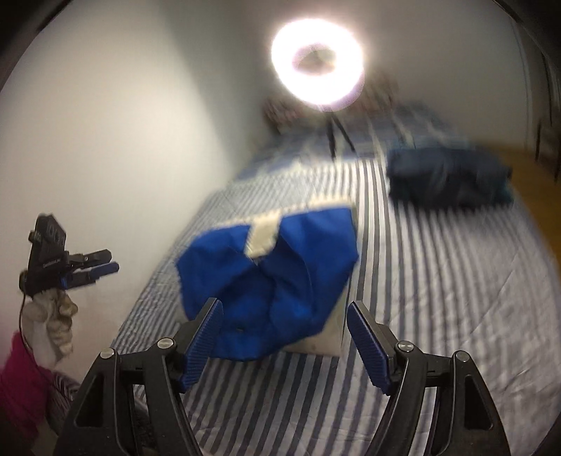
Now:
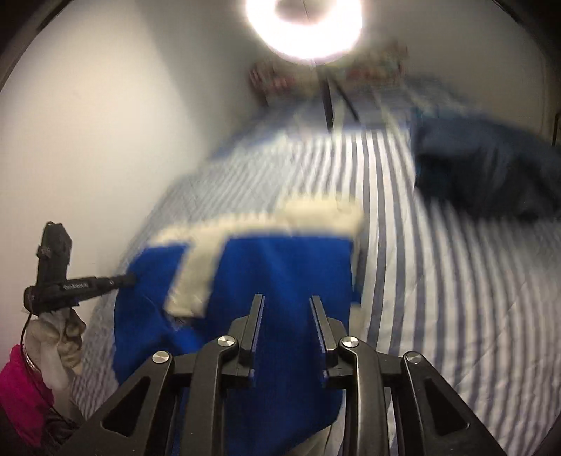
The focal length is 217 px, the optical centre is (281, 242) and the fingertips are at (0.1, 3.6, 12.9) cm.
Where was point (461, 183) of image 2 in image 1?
[414, 190]
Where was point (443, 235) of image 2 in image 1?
[404, 222]
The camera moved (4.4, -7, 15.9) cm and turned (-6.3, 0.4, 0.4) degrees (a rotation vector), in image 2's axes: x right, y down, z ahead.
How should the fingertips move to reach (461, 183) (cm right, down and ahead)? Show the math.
Same point in image 1: (414, 190)
Lens distortion: too large to triangulate
Depth ~ 18.7 cm
Right of the camera ~ 21.8 cm
Down from the camera ~ -7.1 cm
Offset = (right, down, depth) - fingertips = (21.8, -7.1, 18.7) - (0.1, 3.6, 12.9) = (21.7, -10.7, 5.8) cm
Is that point where the fingertips would close? no
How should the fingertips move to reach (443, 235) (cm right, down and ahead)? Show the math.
Same point in image 1: (404, 222)
Lens distortion: too large to triangulate
Depth ~ 19.4 cm
Right of the camera ~ 18.3 cm
Down from the camera ~ -0.8 cm
Offset = (right, down, depth) - fingertips = (18.3, -0.8, 19.4) - (0.1, 3.6, 12.9) = (18.2, -4.4, 6.5) cm
Is that point where the fingertips would close? no
